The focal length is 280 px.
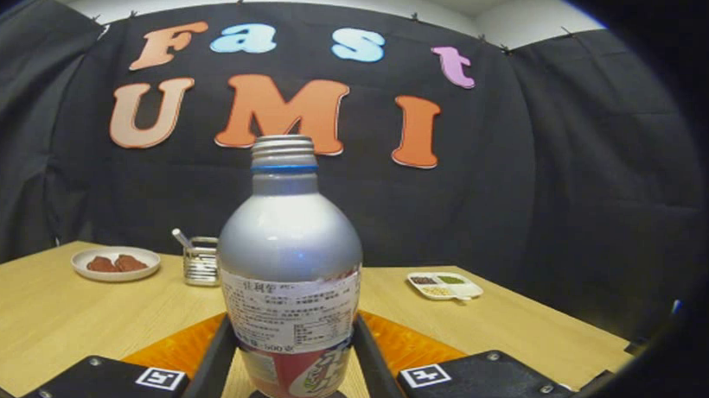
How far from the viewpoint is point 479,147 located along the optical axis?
0.785m

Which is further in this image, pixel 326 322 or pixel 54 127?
pixel 54 127

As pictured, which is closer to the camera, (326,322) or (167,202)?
(326,322)

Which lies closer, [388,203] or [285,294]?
[285,294]

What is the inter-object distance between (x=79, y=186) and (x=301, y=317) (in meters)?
0.942

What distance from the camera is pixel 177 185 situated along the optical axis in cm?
63.9

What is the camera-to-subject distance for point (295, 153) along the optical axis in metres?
0.107

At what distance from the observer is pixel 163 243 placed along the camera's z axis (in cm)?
64.3

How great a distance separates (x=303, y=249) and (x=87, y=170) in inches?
36.03

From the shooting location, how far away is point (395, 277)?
61.7cm

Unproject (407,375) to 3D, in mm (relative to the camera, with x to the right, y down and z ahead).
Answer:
(21, 63, 73)

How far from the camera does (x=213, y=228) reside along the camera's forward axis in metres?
0.668

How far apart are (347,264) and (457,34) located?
3.372 ft

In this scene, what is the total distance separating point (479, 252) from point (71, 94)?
1446mm

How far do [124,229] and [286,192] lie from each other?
0.811 metres

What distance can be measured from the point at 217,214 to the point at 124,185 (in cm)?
30.7

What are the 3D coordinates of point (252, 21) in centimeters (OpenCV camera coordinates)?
(-25.2, -62.1, 64.5)

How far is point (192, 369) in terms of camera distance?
7.1 centimetres

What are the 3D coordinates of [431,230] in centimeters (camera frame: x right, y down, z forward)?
(22.3, 9.8, 77.9)

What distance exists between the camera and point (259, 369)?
0.108 m

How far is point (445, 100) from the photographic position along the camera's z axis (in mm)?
764
